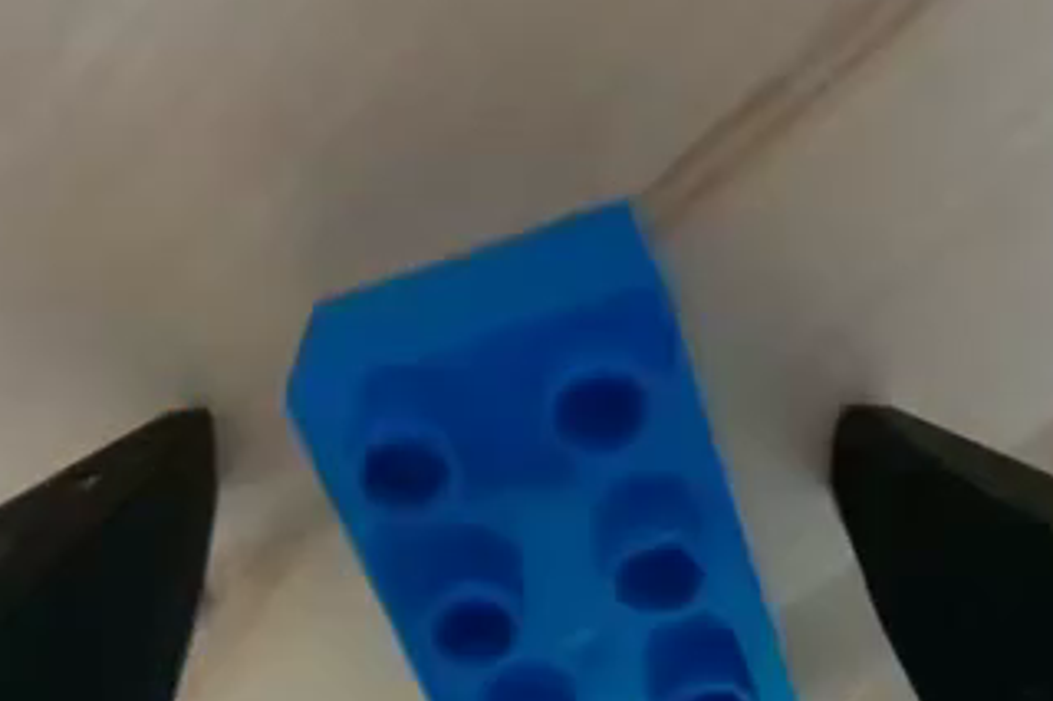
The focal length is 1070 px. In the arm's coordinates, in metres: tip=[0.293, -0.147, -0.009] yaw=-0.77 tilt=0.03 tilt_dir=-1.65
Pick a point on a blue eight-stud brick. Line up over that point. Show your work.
Blue eight-stud brick: at (557, 571)
Spot straight below the gripper: (525, 469)
Error right in the picture ≈ 0.001 m
Error up in the picture ≈ 0.002 m
Picture right, in the arm's axes = (cos(yaw), sin(yaw)) = (cos(-0.77), sin(-0.77)) = (0.718, -0.696)
Picture up, in the arm's axes = (-sin(yaw), cos(yaw)) = (0.696, 0.718)
Move = error right × picture right + error up × picture up = 0.001 × (0.718, -0.696) + 0.002 × (0.696, 0.718) = (0.002, 0.001) m
New position = tip + move = (0.293, -0.147) + (0.002, 0.001) = (0.295, -0.146) m
Length of the move = √(0.002² + 0.001²) = 0.002 m
Lined up already (within 0.02 m)? 0.002 < 0.02, so yes
